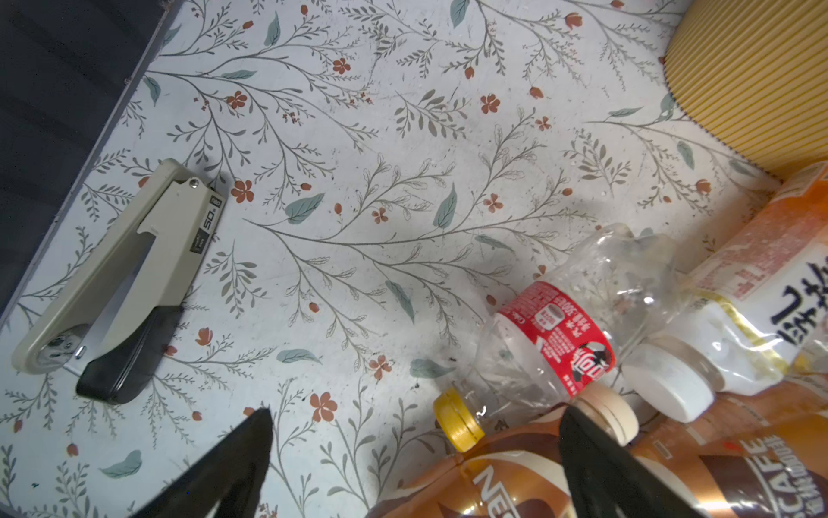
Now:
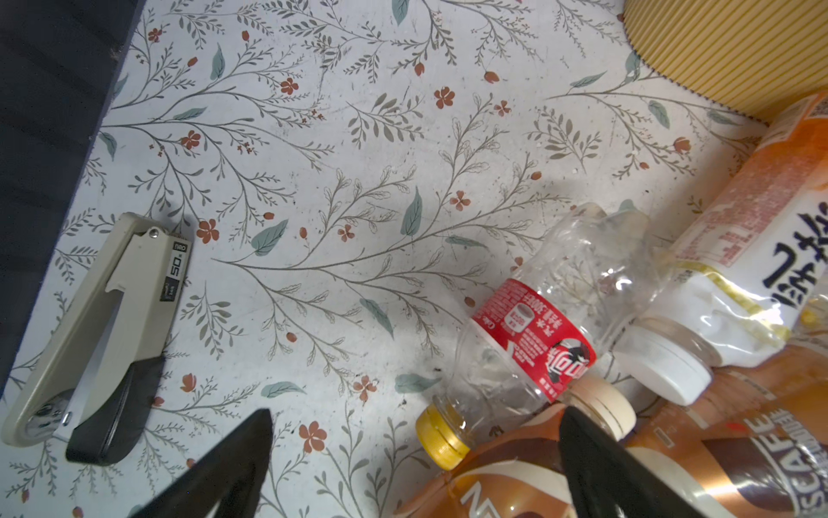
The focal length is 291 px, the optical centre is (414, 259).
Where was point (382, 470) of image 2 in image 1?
[388, 448]
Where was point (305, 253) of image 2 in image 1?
[338, 228]
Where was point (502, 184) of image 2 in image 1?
[534, 195]
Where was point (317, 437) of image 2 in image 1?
[327, 407]
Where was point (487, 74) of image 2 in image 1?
[532, 89]
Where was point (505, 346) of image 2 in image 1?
[534, 341]
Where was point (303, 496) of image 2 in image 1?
[307, 463]
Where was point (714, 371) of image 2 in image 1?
[716, 393]
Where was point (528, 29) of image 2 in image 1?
[576, 54]
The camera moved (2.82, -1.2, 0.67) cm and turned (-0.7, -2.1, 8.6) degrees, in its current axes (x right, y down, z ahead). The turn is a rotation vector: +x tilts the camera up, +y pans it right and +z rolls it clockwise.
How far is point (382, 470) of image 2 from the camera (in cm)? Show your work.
In image 1: (388, 448)
Lens distortion: small, but non-square pixels can throw off triangulation
Estimated depth ≈ 19.1 cm
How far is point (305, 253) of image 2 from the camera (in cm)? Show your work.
In image 1: (338, 228)
Lens distortion: small
Without the rotation = (338, 228) rotated by (0.7, 2.1, -8.6) degrees = (345, 236)
Parallax in x = 345 - 305 = 40 px
Pixels from centre = 345 - 414 = -69 px
Depth = (focal length · move right - pixels from centre · move ahead) / parallax = (291 · 2.82 - (-69) · 0.67) / 40 = (820.62 - (-46.23)) / 40 = 866.85 / 40 = 21.7 cm
